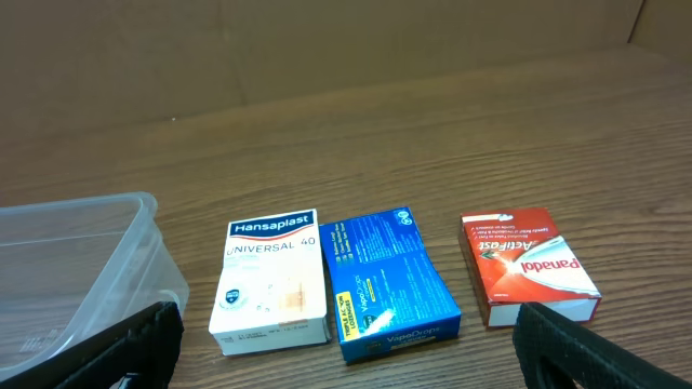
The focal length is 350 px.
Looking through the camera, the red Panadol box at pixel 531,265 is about 10 inches away.
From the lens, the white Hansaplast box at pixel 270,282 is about 10 inches away.
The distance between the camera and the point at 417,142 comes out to 17 inches.
